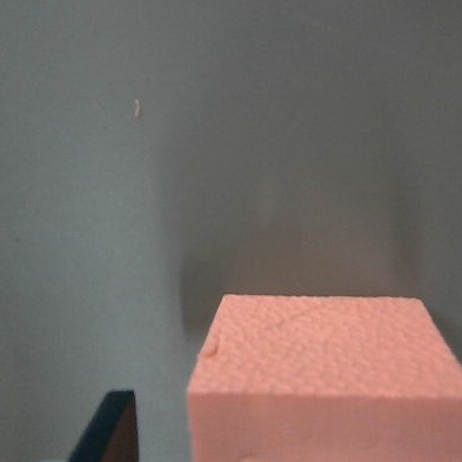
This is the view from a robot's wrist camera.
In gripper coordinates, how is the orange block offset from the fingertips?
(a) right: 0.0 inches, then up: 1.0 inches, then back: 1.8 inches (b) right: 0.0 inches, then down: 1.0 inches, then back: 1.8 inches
a
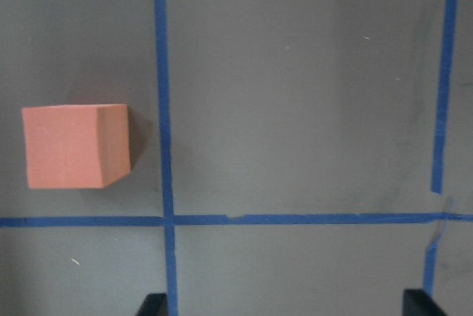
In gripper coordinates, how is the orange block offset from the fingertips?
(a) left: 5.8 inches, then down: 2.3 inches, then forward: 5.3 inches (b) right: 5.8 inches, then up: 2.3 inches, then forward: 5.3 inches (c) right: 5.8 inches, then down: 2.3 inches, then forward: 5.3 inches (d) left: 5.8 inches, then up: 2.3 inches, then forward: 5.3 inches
d
